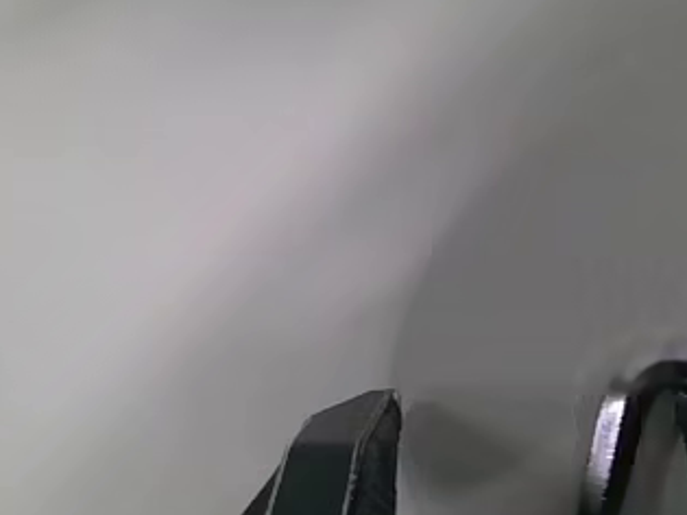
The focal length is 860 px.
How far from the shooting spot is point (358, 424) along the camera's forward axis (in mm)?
83

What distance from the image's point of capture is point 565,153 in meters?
0.101

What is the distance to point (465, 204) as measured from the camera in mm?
105

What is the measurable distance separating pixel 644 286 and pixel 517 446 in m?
0.024

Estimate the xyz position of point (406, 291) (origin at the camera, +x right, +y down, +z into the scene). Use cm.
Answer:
(0.8, 0.4, 10.5)

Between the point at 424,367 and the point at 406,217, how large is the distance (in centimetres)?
1.9

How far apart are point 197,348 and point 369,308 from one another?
0.023 m

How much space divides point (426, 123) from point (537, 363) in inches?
1.26

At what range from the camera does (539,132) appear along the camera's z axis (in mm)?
102

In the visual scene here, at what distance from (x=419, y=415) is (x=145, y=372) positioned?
36 mm

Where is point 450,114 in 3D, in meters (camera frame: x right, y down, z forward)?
(0.013, -0.017, 0.106)

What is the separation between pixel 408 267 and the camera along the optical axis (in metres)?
0.106

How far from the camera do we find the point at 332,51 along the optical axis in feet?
0.365

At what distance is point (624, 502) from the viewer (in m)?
0.094

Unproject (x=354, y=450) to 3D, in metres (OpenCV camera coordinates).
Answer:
(0.001, 0.017, 0.076)

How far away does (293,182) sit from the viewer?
0.365ft

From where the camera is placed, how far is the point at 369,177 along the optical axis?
0.356 ft
